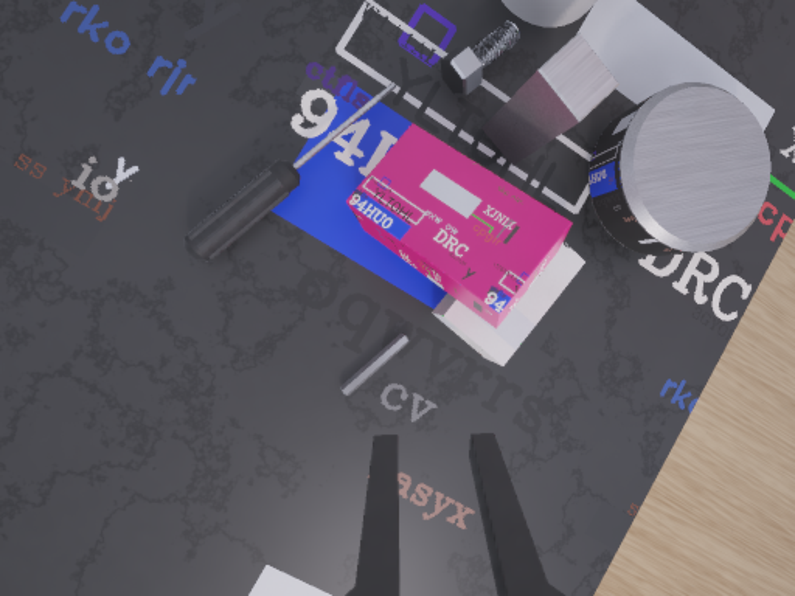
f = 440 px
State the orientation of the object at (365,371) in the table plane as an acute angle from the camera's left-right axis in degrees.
40
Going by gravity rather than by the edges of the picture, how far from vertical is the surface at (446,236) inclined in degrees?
65
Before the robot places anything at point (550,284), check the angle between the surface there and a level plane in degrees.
0
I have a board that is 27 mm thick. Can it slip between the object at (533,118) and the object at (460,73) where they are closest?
no
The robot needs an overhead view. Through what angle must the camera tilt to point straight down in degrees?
9
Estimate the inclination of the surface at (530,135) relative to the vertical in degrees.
0
